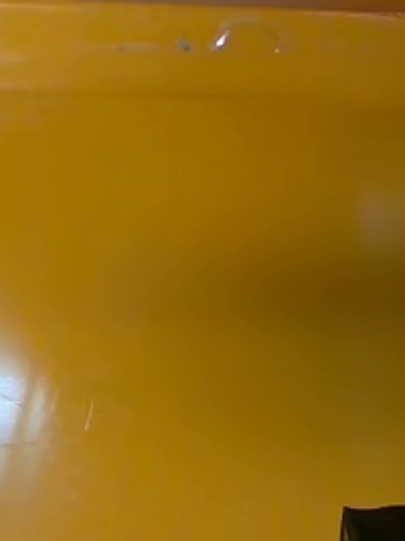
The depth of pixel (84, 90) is 4.8 inches.
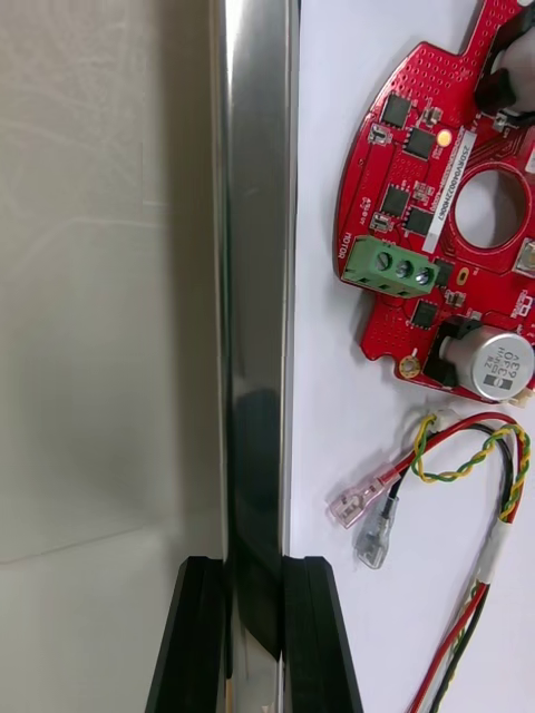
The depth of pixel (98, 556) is 5.0 inches.
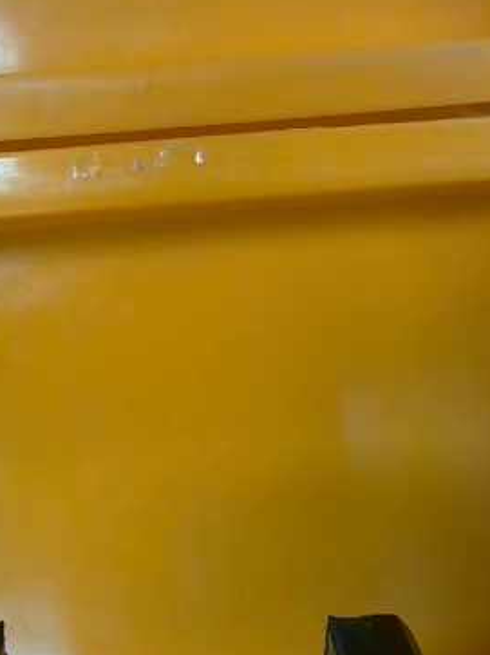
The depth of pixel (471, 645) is 10.9 inches.
